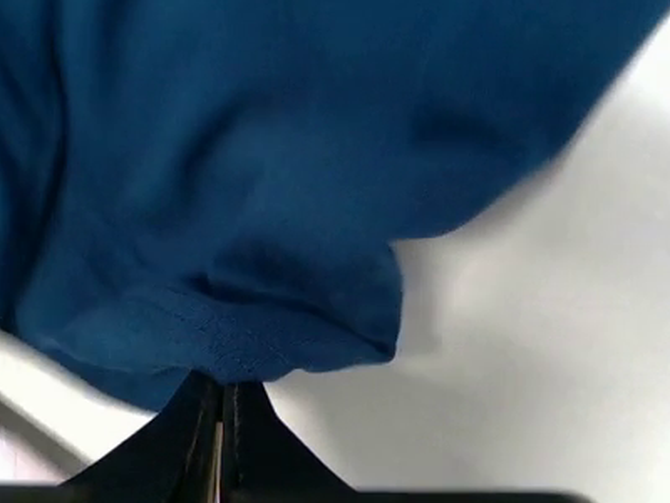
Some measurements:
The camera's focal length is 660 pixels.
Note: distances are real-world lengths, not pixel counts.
Input: How far is point (355,275) away from point (319,9)? Use a full sentence.
Output: The Euclidean distance from point (355,275) to point (319,9) measures 5.9 cm.
Input: Point (87,2) from point (270,421), distance? Use a full sentence.
Output: Point (87,2) and point (270,421) sit about 11.9 cm from each other.
Input: How far away from the viewer does point (407,285) sit? Use a full sentence.
Output: Seen from the camera, point (407,285) lies at a depth of 16.2 cm.
Input: what is distance of point (87,2) to the camera
Use a full sentence.
Output: Point (87,2) lies at roughly 16.2 cm from the camera.
Input: what depth is point (319,9) at
Use a full sentence.
Output: The image puts point (319,9) at a depth of 14.7 cm.
Input: Between point (327,207) and point (270,421), which is nearer the lens? Use a full sentence.
Output: Between point (270,421) and point (327,207), the one that comes first in depth is point (270,421).
Input: What is the true 3D distance from point (86,52) to point (327,207)? Use a full sentence.
Output: The distance of point (86,52) from point (327,207) is about 7.8 cm.
